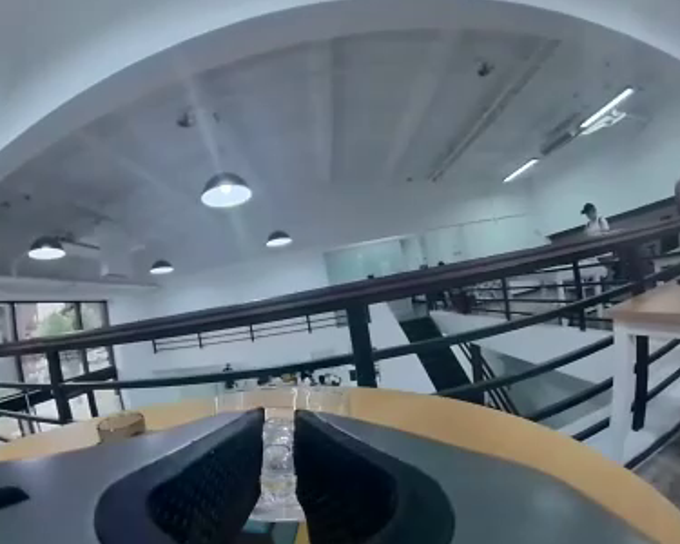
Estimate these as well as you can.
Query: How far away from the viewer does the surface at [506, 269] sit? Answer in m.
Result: Around 0.86m.
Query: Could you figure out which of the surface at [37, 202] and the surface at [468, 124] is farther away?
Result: The surface at [468, 124].
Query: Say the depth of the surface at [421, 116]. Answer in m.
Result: Around 4.12m.
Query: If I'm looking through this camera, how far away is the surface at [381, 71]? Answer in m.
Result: Around 3.02m.
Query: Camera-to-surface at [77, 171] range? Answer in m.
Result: Around 2.63m.
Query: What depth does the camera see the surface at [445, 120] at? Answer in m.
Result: Around 4.30m.
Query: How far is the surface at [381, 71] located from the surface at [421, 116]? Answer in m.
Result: Around 1.34m.
